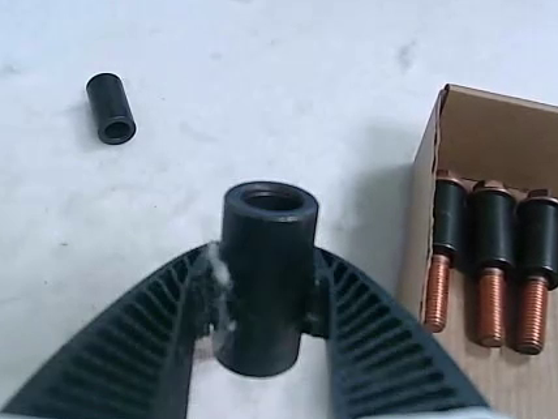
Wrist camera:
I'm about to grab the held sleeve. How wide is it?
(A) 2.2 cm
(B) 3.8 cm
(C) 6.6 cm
(A)
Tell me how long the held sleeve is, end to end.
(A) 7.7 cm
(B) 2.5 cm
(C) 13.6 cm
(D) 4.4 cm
(D)
